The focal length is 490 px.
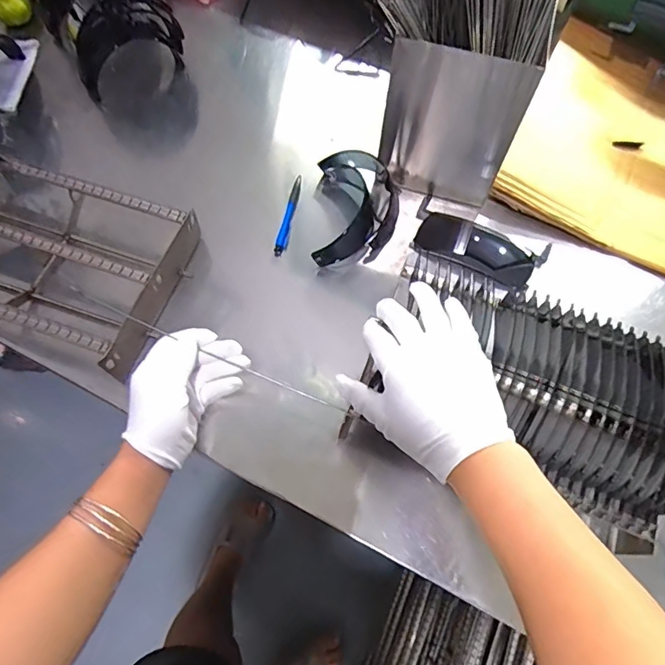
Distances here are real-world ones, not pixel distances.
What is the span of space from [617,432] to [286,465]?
0.346 metres

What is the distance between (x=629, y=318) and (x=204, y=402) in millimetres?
538

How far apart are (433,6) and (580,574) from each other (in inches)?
21.83

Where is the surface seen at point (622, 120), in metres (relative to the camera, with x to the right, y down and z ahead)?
(0.417, -0.303, 0.704)

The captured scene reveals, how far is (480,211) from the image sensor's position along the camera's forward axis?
0.666 metres

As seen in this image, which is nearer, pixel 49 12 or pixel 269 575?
pixel 49 12

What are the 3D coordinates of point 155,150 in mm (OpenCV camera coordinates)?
(-271, -279, 754)

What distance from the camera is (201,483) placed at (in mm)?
1190

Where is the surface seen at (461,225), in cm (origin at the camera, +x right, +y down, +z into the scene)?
(19.4, -15.9, 73.2)

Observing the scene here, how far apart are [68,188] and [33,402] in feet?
3.538

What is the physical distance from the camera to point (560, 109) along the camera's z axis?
0.680 m

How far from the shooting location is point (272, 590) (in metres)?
1.112

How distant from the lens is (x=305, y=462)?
0.503m

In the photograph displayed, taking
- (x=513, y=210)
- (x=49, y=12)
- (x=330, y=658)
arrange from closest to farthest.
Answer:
(x=513, y=210)
(x=49, y=12)
(x=330, y=658)

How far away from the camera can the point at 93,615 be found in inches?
15.39

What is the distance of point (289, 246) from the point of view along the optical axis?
0.625 meters

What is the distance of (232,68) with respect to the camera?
2.622 feet

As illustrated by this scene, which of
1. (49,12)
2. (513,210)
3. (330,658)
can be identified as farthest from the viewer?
(330,658)

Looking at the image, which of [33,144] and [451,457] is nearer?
[451,457]

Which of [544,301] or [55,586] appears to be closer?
[55,586]

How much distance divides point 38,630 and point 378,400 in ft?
1.024

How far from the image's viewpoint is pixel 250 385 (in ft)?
1.782

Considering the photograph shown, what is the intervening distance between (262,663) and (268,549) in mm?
240
